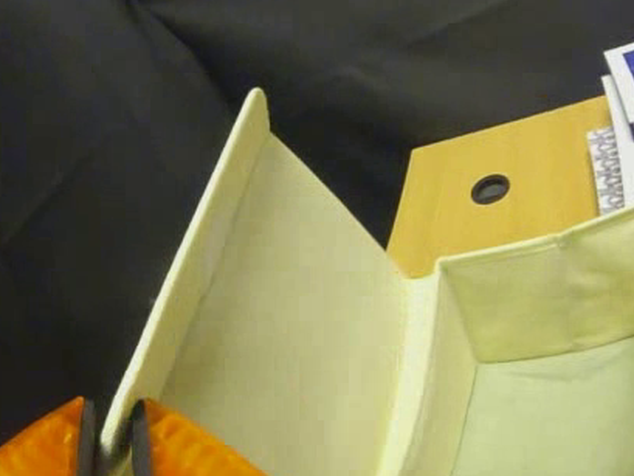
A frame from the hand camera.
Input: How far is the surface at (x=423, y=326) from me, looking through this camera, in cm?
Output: 35.8 centimetres from the camera.
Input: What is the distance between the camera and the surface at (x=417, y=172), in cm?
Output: About 84.3 centimetres.
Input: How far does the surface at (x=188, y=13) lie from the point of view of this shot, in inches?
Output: Somewhere near 33.2 inches.
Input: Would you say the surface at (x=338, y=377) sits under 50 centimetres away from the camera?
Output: yes
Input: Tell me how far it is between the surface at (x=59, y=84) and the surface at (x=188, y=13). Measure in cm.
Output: Looks like 32.3 centimetres.
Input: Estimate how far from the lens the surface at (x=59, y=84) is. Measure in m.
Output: Close to 0.661 metres.
